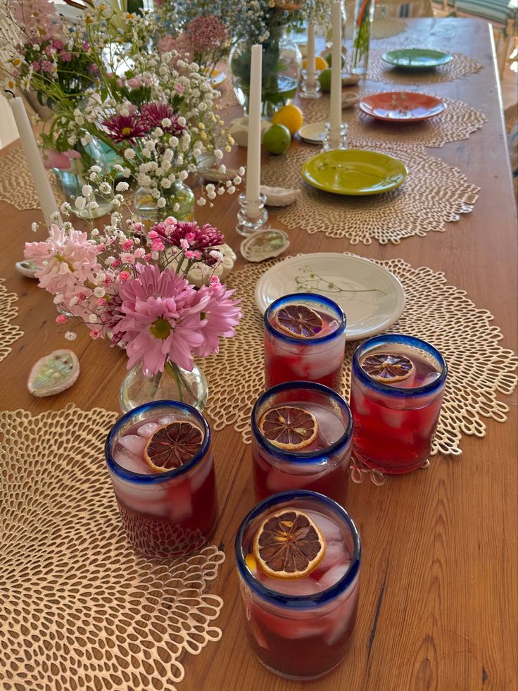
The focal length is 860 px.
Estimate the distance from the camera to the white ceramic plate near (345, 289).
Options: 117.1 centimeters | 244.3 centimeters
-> 117.1 centimeters
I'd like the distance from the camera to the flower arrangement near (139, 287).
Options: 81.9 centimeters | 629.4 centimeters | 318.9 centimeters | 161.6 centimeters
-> 81.9 centimeters
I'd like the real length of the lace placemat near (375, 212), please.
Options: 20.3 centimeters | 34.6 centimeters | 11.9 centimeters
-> 34.6 centimeters
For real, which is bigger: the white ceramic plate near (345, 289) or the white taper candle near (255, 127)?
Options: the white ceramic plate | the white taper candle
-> the white taper candle
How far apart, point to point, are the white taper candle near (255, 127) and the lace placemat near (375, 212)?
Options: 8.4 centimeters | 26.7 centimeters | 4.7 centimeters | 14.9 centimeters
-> 26.7 centimeters
